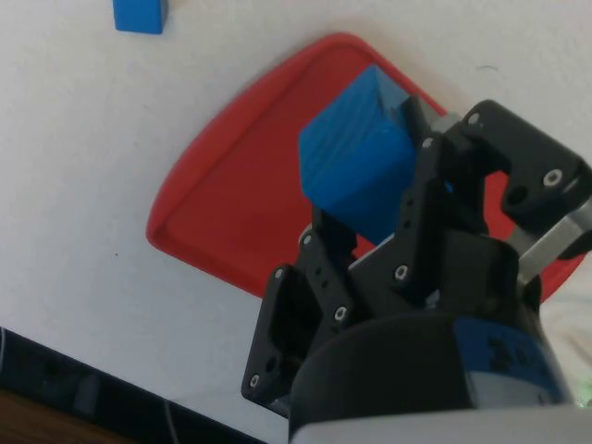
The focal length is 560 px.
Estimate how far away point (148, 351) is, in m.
0.645
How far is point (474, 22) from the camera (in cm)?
38.8
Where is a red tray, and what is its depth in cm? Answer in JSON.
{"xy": [231, 213], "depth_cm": 49.6}
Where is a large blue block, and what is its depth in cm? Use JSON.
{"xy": [136, 16], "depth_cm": 34.1}
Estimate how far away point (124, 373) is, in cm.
67.3
